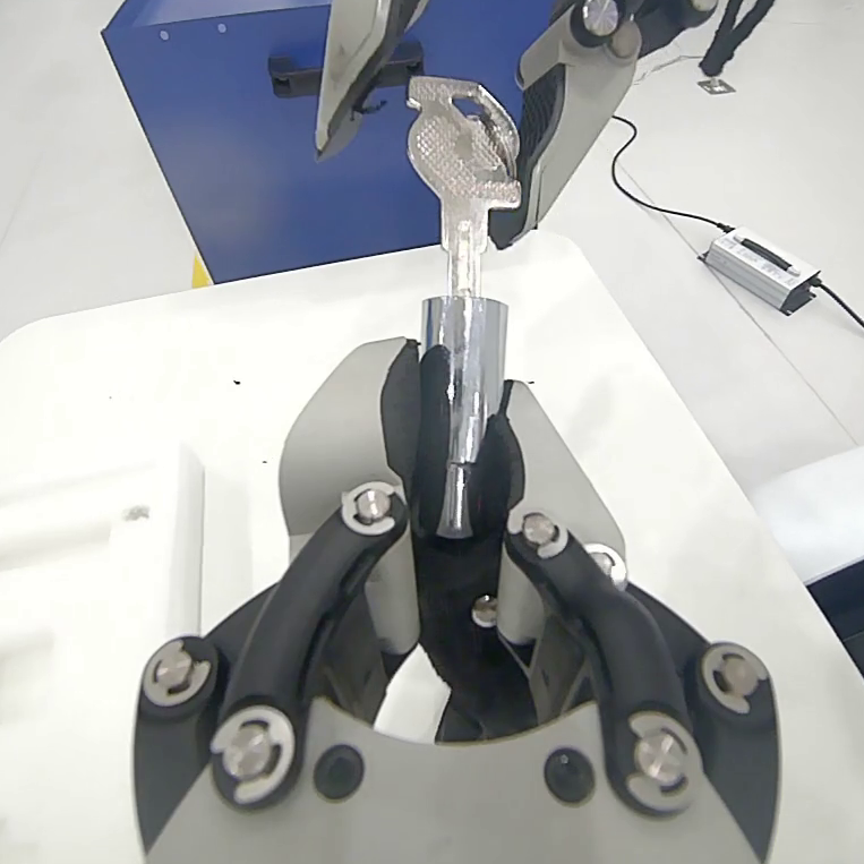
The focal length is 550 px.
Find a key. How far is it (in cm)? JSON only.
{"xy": [467, 156], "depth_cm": 12.5}
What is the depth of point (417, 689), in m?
0.318
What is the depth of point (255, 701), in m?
0.064
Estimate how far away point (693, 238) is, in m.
1.605
